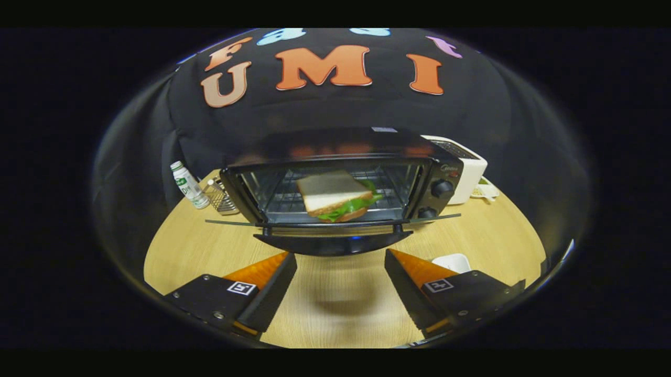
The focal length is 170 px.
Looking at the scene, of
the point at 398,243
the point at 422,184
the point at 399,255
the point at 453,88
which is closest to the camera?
the point at 399,255

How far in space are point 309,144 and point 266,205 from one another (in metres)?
0.158

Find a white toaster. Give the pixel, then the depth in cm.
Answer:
[466, 170], 28.8 cm

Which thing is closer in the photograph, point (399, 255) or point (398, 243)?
point (399, 255)

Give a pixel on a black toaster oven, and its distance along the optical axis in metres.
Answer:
(341, 157), 0.217 metres

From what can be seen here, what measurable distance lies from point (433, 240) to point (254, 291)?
0.334 metres

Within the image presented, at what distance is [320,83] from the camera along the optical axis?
0.521 m

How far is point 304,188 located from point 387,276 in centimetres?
23.2

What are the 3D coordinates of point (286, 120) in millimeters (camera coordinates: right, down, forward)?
(-227, -364, 633)

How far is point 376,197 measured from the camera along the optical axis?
0.280 metres

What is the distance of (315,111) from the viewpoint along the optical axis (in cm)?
61.2

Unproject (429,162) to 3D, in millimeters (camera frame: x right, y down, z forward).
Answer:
(122, -52, 209)

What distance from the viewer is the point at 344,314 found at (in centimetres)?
20.2

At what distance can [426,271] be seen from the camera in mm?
96

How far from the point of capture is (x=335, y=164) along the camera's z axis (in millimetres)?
219

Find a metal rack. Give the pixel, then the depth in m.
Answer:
[221,198], 0.441 m

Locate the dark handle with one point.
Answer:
(333, 243)

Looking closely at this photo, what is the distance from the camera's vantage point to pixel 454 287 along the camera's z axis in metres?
0.065

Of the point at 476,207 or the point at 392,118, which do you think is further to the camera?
the point at 392,118

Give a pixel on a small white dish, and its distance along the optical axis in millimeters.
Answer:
(452, 262), 220 millimeters

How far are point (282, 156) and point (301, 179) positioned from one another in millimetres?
107

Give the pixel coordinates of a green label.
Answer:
(189, 185)

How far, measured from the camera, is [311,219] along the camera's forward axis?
0.332m
